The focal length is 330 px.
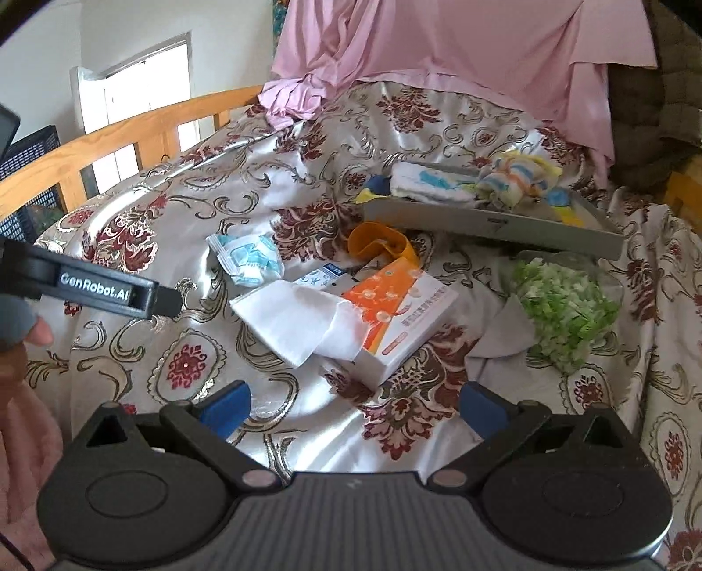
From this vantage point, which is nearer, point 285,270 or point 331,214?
point 285,270

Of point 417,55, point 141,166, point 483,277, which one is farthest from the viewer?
point 417,55

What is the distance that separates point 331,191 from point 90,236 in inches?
16.15

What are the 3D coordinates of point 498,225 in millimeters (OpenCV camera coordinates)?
(173, -98, 360)

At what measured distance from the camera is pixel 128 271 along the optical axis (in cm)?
30.5

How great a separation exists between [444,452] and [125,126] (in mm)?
710

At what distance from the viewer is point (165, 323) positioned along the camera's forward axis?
0.289 meters

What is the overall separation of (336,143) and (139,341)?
534 mm

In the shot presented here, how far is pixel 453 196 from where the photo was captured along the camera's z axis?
0.400 m

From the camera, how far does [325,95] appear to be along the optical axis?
826 mm

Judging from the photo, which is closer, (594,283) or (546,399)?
(546,399)

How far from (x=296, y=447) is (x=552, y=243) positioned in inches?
14.33

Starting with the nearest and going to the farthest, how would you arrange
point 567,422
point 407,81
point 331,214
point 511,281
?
point 567,422, point 511,281, point 331,214, point 407,81

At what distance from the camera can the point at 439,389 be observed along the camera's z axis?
0.906ft

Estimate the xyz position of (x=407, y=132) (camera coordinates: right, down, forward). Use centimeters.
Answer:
(11.6, -38.4, 64.3)

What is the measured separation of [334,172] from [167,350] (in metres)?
0.455

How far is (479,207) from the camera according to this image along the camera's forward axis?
410mm

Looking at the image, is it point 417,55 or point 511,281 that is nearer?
point 511,281

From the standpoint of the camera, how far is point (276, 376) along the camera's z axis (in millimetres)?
267

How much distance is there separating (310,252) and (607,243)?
393mm

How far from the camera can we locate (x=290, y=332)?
0.859 feet

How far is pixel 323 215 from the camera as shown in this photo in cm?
44.7

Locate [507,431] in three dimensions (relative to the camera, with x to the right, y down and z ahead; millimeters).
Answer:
(38, 31, 70)
